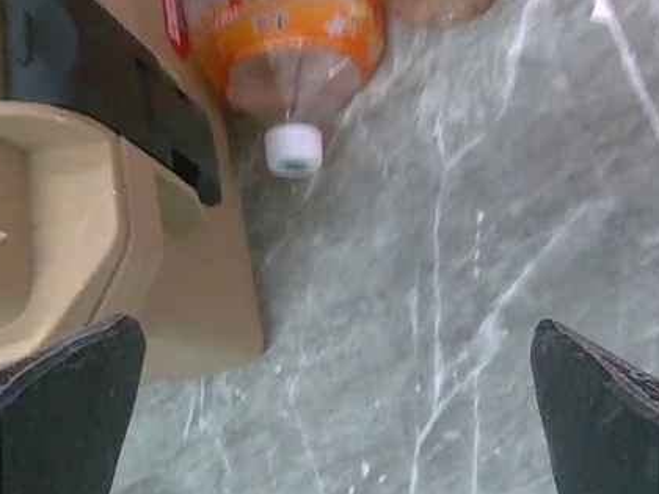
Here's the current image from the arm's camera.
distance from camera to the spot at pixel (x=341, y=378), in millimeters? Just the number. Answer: 361
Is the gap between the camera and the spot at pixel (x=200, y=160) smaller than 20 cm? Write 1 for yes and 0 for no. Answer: 0
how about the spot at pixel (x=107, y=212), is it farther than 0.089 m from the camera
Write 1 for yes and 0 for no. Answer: 1
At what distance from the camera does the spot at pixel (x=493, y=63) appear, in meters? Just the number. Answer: 0.381
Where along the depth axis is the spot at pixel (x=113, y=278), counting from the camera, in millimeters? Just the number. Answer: 212
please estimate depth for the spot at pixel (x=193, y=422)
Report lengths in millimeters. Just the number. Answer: 383
